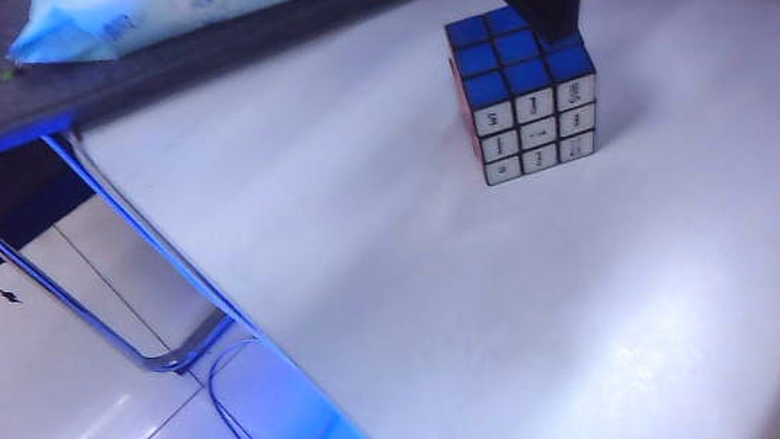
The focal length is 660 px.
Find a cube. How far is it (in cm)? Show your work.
Position in the image: (526, 87)
Edge pixels: (463, 106), (593, 67)
Size in pixels = √((593 − 463)² + (106 − 67)²) = 136 px
Physical size ≈ 6.0 cm
Depth = focal length × physical size / size in pixels = 660 × 6.0 / 136 = 29.1 cm
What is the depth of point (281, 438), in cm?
112.7
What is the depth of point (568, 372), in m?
0.288
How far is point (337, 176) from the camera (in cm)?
36.7
